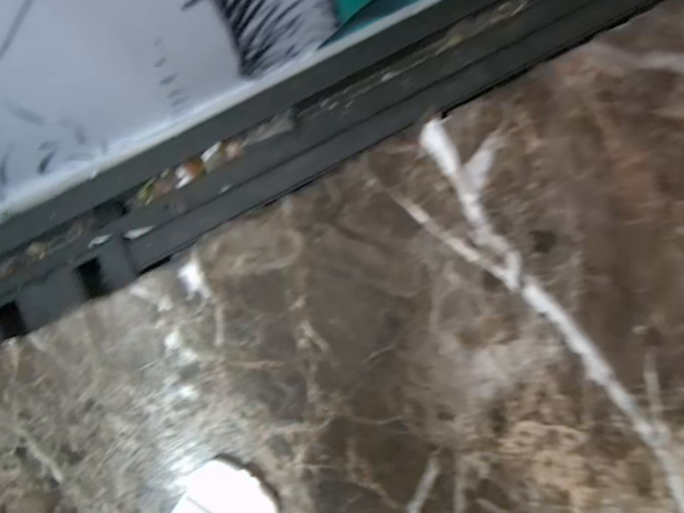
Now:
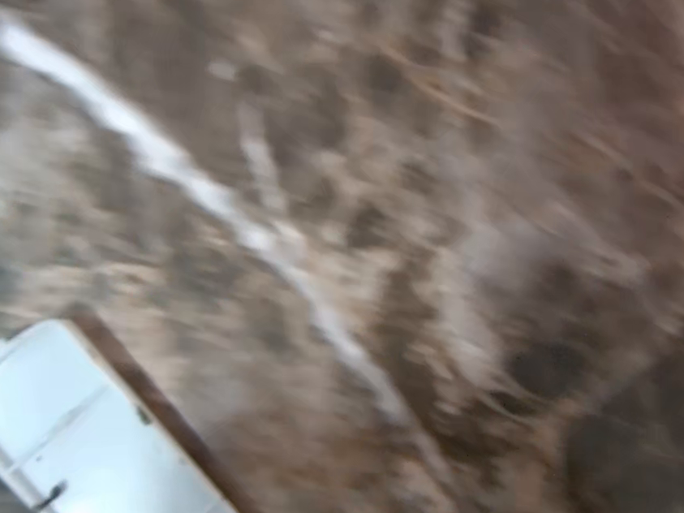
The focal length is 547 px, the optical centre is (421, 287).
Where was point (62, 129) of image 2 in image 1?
[549, 345]
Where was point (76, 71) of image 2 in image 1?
[561, 315]
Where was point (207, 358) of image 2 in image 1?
[603, 492]
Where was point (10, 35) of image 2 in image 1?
[530, 290]
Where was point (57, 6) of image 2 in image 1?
[557, 278]
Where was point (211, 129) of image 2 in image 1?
[628, 361]
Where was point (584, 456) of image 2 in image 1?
out of view
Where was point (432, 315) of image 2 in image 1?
out of view
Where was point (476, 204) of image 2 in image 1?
out of view
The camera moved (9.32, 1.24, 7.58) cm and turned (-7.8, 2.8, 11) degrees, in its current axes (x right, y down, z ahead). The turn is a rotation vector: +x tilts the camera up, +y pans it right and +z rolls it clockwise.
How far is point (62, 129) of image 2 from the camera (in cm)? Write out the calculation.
In image 1: (549, 345)
Lens distortion: small, but non-square pixels can throw off triangulation
Estimated depth: about 9.4 cm
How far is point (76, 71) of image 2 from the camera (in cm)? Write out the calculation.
In image 1: (561, 315)
Lens distortion: small, but non-square pixels can throw off triangulation
Estimated depth: about 9.4 cm
